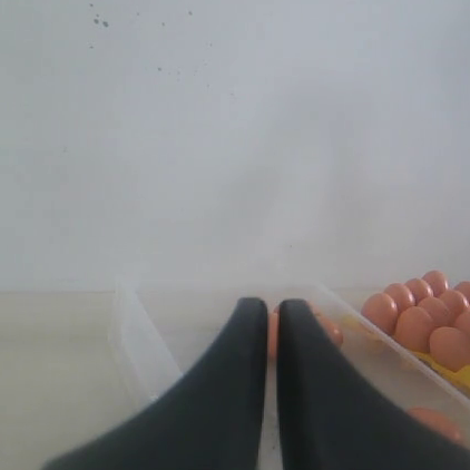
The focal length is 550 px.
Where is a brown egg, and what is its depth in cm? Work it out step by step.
Location: (452, 348)
Endpoints: (445, 367), (462, 332)
Size in pixels = √((462 - 445)² + (367 - 332)²) = 39 px
Actual size ≈ 4.3 cm
Distance from the camera = focal length · actual size / size in pixels = 550 · 4.3 / 39 = 60.6 cm
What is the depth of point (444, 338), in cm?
60.3
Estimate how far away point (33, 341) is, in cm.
55.4
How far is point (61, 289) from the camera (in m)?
0.650
